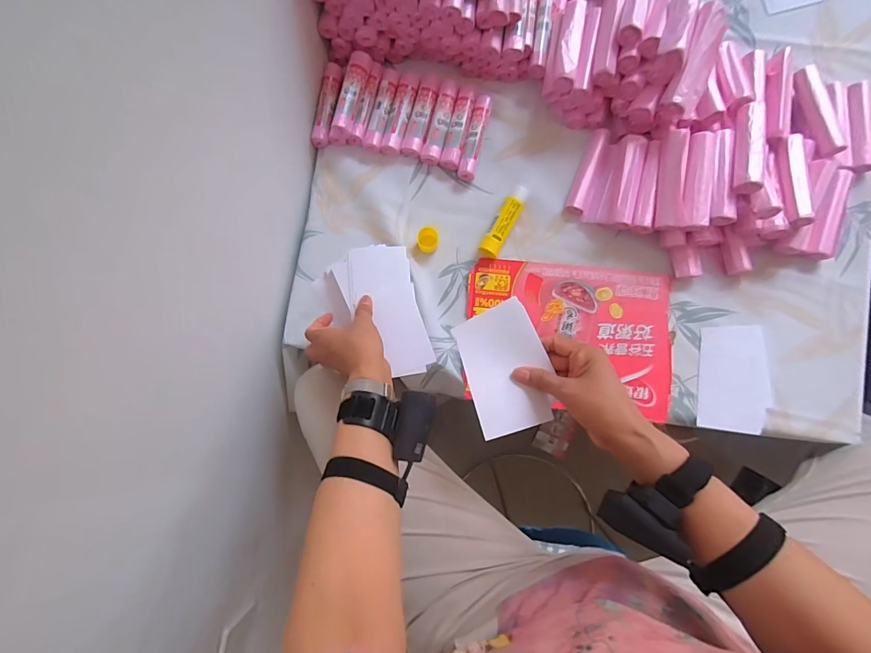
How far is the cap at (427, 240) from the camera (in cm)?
58.4
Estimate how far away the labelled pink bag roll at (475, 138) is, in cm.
59.9
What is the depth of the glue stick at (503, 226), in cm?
58.1
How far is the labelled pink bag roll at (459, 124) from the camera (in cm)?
60.5
